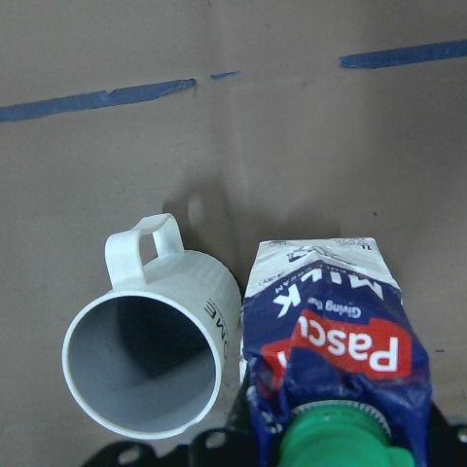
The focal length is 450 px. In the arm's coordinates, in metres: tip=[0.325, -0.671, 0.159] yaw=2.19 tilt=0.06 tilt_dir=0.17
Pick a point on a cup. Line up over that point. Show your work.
Cup: pixel (144, 352)
Spot straight below the gripper: (318, 276)
Offset right in the image: about -0.118 m
Offset up in the image: about -0.043 m
Image right, in the arm's axes = (cos(yaw), sin(yaw)) = (cos(2.19), sin(2.19)) = (-0.580, 0.814)
Image up, in the arm's axes = (-sin(yaw), cos(yaw)) = (-0.814, -0.580)
Move = offset right * image right + offset up * image up = -0.118 * (-0.580, 0.814) + (-0.043) * (-0.814, -0.580) = (0.103, -0.071) m
Goal = tip + move = (0.325, -0.671) + (0.103, -0.071) = (0.428, -0.742) m
Distance to move = sqrt(0.103^2 + (-0.071)^2) = 0.125 m
Lined up before the move (within 0.02 m)? 0.125 >= 0.02, so no
